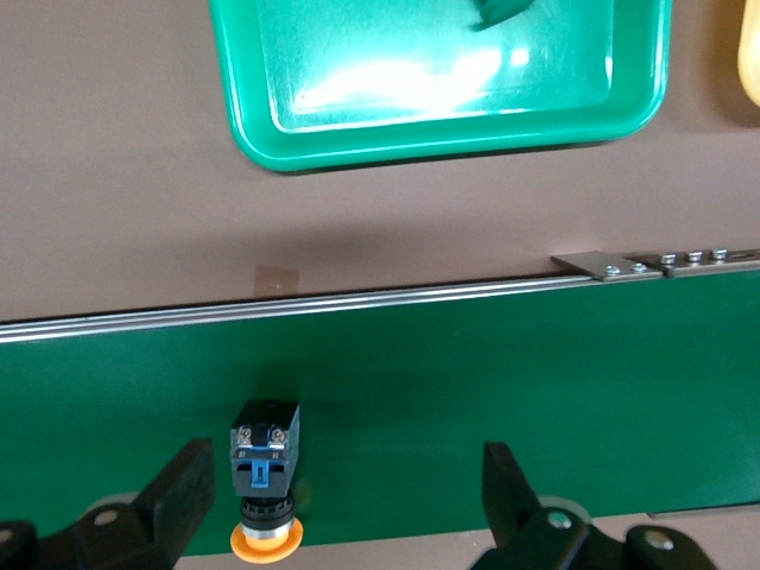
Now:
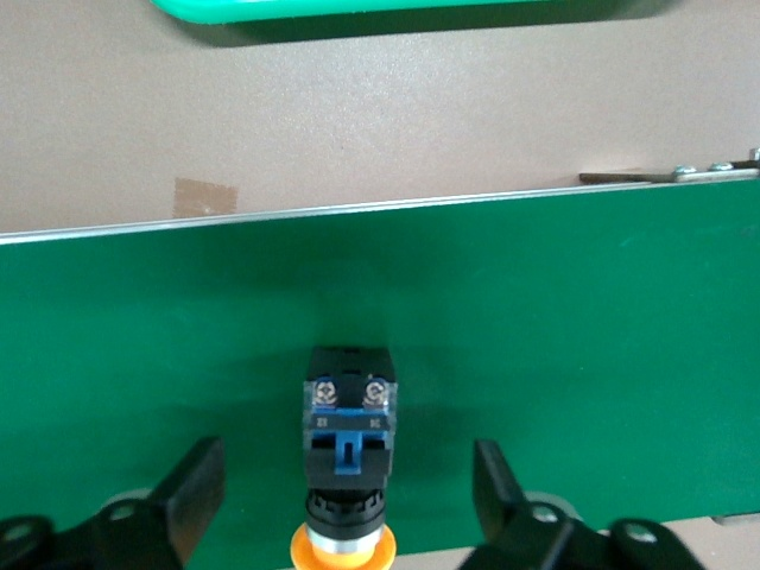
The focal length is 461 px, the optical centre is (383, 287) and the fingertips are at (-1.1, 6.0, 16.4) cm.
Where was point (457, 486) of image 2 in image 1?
[452, 489]
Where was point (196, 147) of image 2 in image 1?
[270, 245]
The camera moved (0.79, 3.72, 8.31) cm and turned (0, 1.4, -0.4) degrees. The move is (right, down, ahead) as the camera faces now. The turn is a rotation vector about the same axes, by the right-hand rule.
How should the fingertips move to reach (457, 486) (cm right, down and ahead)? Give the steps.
Match in image 1: (452, 489)
Lens distortion: small, but there's too little parallax to triangulate reliably
Depth by eye ≈ 18.9 cm
Right of the camera = (x − centre x) × depth ÷ focal length = (457 − 383) × 18.9 ÷ 461 = 3.0 cm
Down from the camera = (y − centre y) × depth ÷ focal length = (486 − 287) × 18.9 ÷ 461 = 8.2 cm
From the fingertips = (right, down, depth) − fingertips = (3.0, 8.2, 18.9) − (-1.1, 6.0, 16.4) = (4.1, 2.2, 2.5) cm
Between the fingers? no
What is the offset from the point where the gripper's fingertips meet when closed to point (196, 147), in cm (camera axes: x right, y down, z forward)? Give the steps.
Match in image 1: (270, 245)
Lens distortion: small
With the camera's turn undone = (270, 245) rotated by (0, -1.4, 0.4) degrees = (258, 244)
Disparity in y = 244 − 147 = 97 px
Pixels from centre = 244 − 287 = -43 px
Depth = (focal length × move down − pixels from centre × move ahead) ÷ disparity = (461 × 3.72 − (-43) × 8.31) ÷ 97 = (1714.92 − (-357.33)) ÷ 97 = 2072.25 ÷ 97 = 21.4 cm
Right of the camera = (x − centre x) × depth ÷ focal length = (196 − 383) × 21.4 ÷ 461 = -8.7 cm
Down from the camera = (y − centre y) × depth ÷ focal length = (147 − 287) × 21.4 ÷ 461 = -6.5 cm
From the fingertips = (right, down, depth) − fingertips = (-8.7, -6.5, 21.4) − (-1.1, 6.0, 16.4) = (-7.6, -12.5, 5.0) cm
Between the fingers? no
